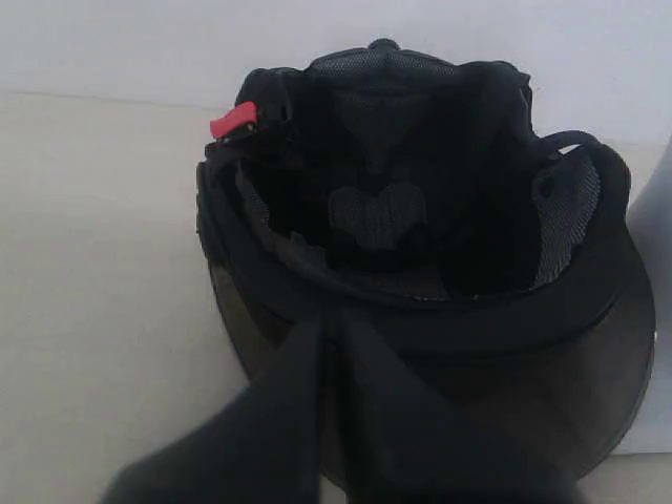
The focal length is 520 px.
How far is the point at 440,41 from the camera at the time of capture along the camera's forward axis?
2.015 feet

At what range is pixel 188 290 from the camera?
37.2 cm

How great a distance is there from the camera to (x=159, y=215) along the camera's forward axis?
1.438 ft

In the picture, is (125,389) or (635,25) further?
(635,25)

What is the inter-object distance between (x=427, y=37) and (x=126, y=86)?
362 mm

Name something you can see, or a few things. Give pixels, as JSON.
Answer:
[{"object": "black helmet", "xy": [420, 210]}]

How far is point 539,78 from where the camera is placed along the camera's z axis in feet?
2.196

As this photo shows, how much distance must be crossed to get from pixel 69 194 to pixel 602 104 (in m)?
0.655

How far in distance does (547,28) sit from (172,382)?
22.81 inches

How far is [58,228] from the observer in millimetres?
406

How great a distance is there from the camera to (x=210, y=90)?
629 mm

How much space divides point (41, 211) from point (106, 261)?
0.086 meters

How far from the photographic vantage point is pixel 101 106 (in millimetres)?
589

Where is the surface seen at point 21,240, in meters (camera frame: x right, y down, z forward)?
(-0.232, 0.009, 0.387)

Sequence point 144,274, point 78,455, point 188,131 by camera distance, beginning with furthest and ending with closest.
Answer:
point 188,131
point 144,274
point 78,455

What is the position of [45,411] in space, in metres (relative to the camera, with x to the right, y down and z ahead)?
(-0.156, 0.098, 0.282)

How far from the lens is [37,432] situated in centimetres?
27.1

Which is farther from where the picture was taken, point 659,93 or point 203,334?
point 659,93
